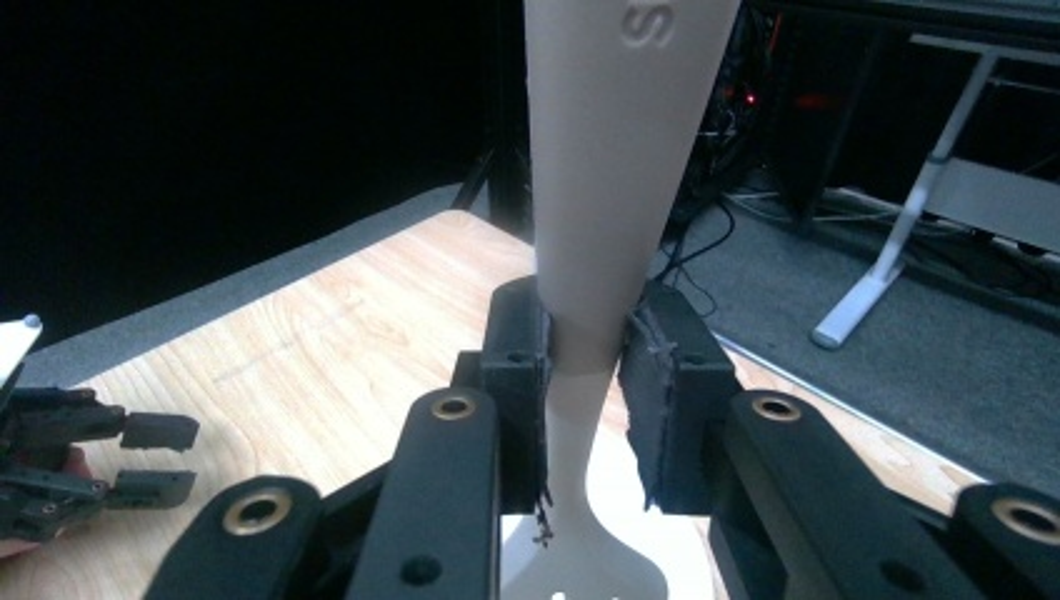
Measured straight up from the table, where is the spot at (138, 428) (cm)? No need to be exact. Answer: 5
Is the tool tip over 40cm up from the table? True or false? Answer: false
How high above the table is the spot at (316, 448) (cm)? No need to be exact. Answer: 0
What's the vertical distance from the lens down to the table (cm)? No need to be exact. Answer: 34
